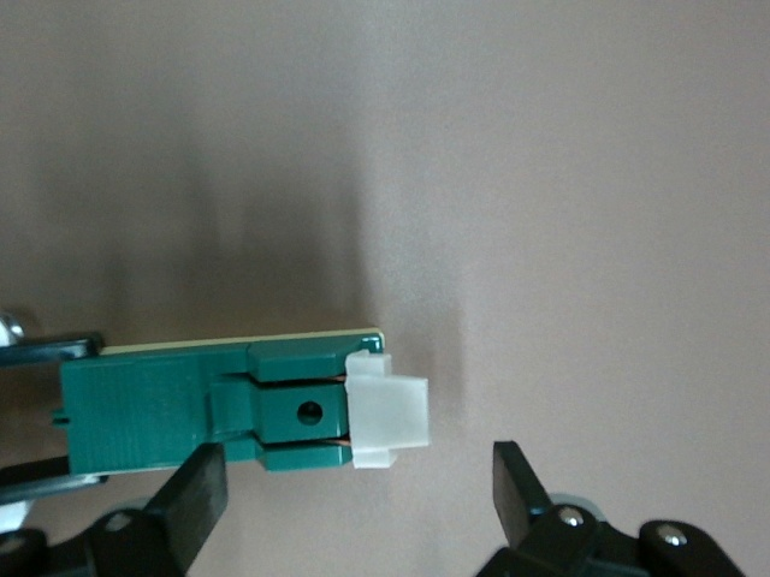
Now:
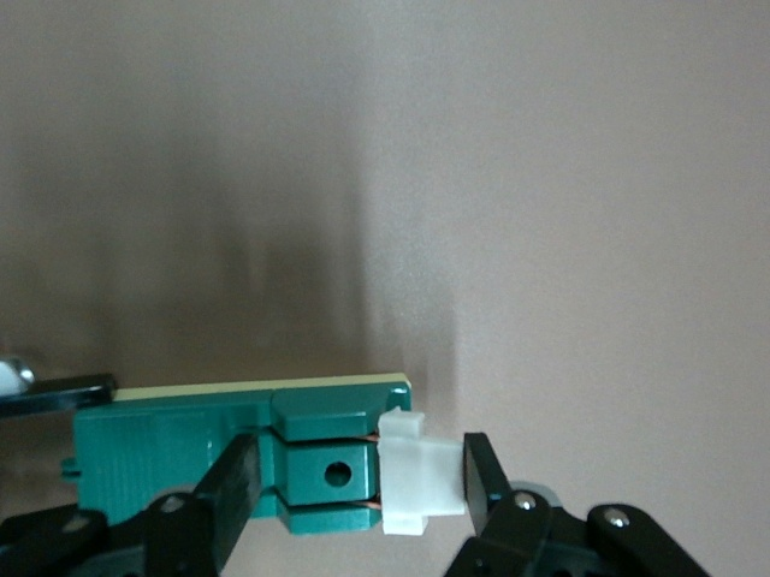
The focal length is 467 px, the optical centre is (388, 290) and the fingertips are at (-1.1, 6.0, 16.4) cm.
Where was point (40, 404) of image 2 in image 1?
[29, 355]
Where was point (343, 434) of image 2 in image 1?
[313, 375]
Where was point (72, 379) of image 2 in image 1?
[62, 335]
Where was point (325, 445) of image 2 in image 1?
[297, 386]
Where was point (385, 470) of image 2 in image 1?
[353, 407]
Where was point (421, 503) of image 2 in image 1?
[388, 436]
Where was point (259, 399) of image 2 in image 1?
[236, 348]
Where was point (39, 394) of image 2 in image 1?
[27, 347]
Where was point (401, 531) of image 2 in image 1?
[370, 465]
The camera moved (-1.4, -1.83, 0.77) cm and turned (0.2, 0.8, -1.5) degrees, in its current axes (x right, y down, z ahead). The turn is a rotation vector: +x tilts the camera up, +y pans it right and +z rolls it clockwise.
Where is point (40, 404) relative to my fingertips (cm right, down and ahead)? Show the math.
In image 1: (29, 355)
Lens distortion: small
Corrected for the turn = (29, 355) rotated by (-0.2, -0.8, 1.5) degrees = (17, 348)
Disparity in y = 348 - 404 = -56 px
Pixels from centre = 348 - 290 = 58 px
Depth = (focal length * move down - pixels from centre * move ahead) / disparity = (467 * (-1.83) - 58 * 0.77) / (-56) = (-854.61 - 44.66) / (-56) = -899.27 / (-56) = 16.1 cm
Right of the camera ≈ -12.2 cm
Down from the camera ≈ 4.0 cm
From the fingertips = (right, down, depth) - fingertips = (-12.2, 4.0, 16.1) - (-1.1, 6.0, 16.4) = (-11.1, -2.0, -0.3) cm
Would closing now pinch that exact spot? no
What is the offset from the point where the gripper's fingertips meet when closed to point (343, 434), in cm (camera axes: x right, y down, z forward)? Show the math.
In image 1: (313, 375)
Lens distortion: small
Corrected for the turn = (313, 375) rotated by (-0.2, -0.8, 1.5) degrees = (304, 375)
Disparity in y = 375 - 434 = -59 px
Pixels from centre = 375 - 290 = 85 px
Depth = (focal length * move down - pixels from centre * move ahead) / disparity = (467 * (-1.83) - 85 * 0.77) / (-59) = (-854.61 - 65.45) / (-59) = -920.06 / (-59) = 15.6 cm
Right of the camera = (x - centre x) * depth / focal length = (343 - 388) * 15.6 / 467 = -1.5 cm
Down from the camera = (y - centre y) * depth / focal length = (434 - 290) * 15.6 / 467 = 4.8 cm
From the fingertips = (right, down, depth) - fingertips = (-1.5, 4.8, 15.6) - (-1.1, 6.0, 16.4) = (-0.4, -1.2, -0.8) cm
Would closing now pinch that exact spot? maybe
